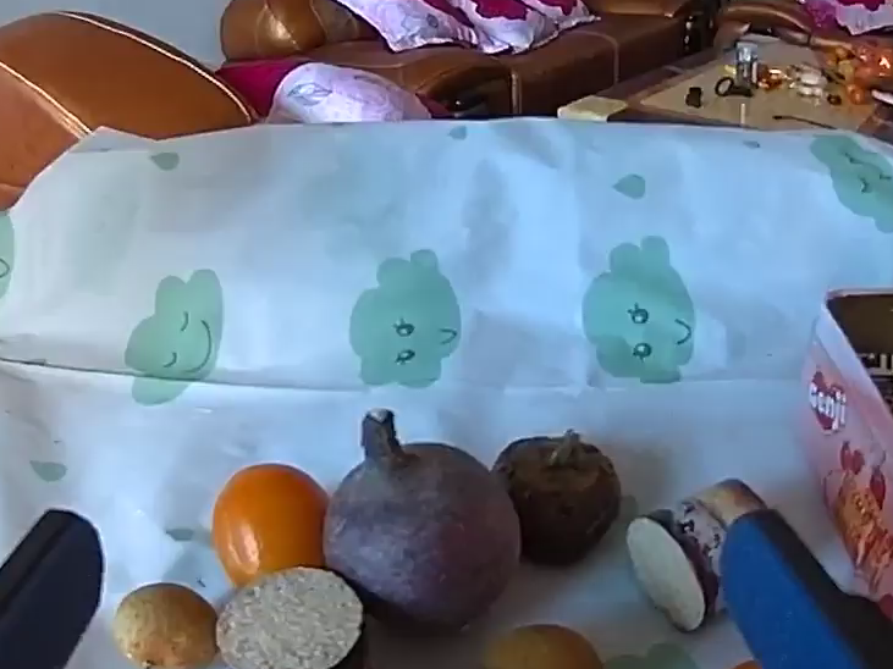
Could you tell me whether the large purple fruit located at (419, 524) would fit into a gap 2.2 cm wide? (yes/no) No.
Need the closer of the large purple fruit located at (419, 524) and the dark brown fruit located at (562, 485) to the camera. The large purple fruit.
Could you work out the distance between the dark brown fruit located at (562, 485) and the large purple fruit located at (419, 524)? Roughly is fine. 5 cm.
